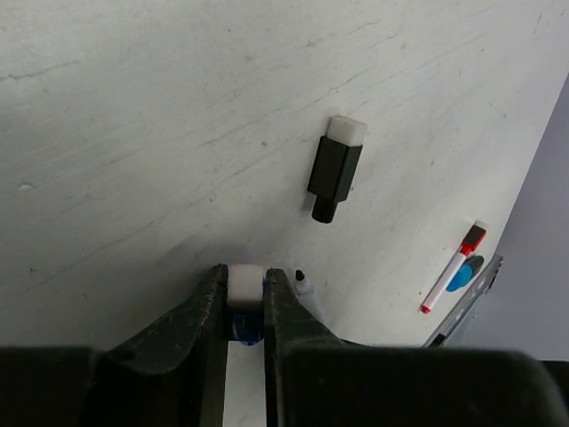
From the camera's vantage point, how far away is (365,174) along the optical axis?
0.20 metres

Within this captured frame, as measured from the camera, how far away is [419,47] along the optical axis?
7.65 inches

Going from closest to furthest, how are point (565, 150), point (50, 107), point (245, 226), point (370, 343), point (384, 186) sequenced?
1. point (50, 107)
2. point (245, 226)
3. point (384, 186)
4. point (370, 343)
5. point (565, 150)

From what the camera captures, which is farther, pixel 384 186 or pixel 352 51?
pixel 384 186

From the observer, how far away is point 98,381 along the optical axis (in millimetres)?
39

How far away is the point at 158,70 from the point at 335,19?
6.9 cm

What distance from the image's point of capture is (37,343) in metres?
0.10

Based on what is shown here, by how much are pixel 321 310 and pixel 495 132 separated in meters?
0.23

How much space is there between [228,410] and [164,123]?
15.1 cm

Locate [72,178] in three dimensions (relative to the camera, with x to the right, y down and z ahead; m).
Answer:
(-0.047, -0.008, 0.094)

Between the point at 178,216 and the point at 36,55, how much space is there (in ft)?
0.19

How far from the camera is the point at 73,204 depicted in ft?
0.32

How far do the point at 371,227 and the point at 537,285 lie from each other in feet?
1.88

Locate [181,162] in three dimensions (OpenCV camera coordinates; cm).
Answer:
(-2.8, -1.4, 11.6)

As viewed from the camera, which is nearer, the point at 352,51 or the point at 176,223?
the point at 176,223

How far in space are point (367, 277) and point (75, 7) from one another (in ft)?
0.74

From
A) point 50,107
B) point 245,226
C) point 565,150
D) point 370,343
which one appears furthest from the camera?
point 565,150

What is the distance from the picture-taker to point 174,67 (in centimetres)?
10.2

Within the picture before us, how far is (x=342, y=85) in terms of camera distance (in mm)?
160

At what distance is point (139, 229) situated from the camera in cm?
11.4

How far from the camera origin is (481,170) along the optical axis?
371mm

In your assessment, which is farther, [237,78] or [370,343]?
[370,343]

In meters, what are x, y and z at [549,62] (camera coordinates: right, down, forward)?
(0.236, -0.134, 0.394)
